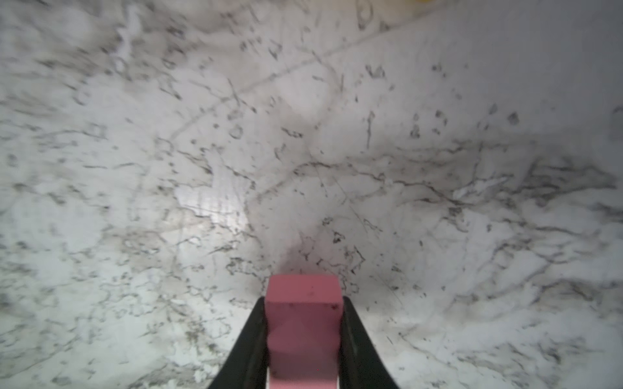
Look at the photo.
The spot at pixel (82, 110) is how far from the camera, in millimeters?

Approximately 87 millimeters.

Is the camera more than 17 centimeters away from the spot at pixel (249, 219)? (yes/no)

No.

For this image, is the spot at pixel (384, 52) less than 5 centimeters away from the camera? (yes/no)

No.

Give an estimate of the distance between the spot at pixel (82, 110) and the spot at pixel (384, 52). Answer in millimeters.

Approximately 119 millimeters.

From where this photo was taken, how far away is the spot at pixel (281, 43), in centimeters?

Approximately 8.0 centimeters.

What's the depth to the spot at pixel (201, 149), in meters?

Approximately 0.090 meters.

